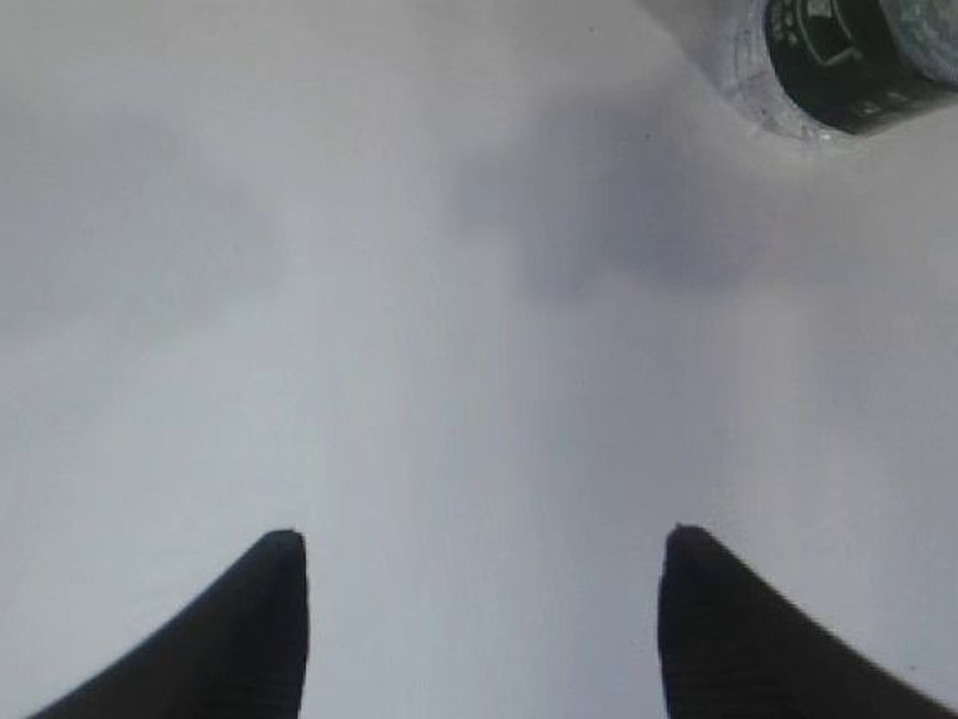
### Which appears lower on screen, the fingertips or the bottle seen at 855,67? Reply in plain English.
The fingertips are lower in the image.

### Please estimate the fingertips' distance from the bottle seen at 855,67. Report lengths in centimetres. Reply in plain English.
Straight-line range from the fingertips to the bottle seen at 855,67: 17.0 centimeters.

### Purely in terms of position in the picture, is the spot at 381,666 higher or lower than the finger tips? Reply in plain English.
In the picture, the spot at 381,666 appears lower than the finger tips.

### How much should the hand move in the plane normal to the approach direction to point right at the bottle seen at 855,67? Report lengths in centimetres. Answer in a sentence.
To center the bottle seen at 855,67 on the tool axis, the gripper moves 9.5 centimeters to the right and 7.0 centimeters up.

